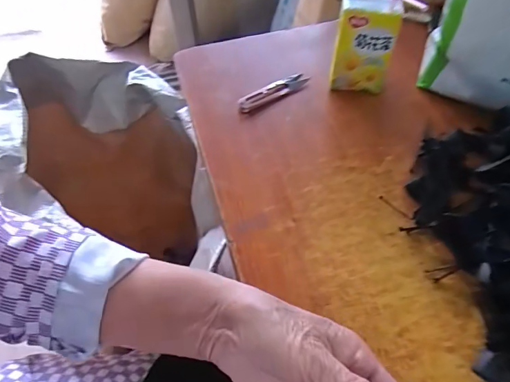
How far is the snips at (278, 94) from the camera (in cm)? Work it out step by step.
Endpoints: (238, 108), (308, 77)
Real span ≈ 9.7 cm
Apparent span = √((308 - 238)² + (108 - 77)²) = 77 px
Focal length ≈ 390 px
Depth = focal length × real span / apparent span = 390 × 9.7 / 77 = 49.1 cm
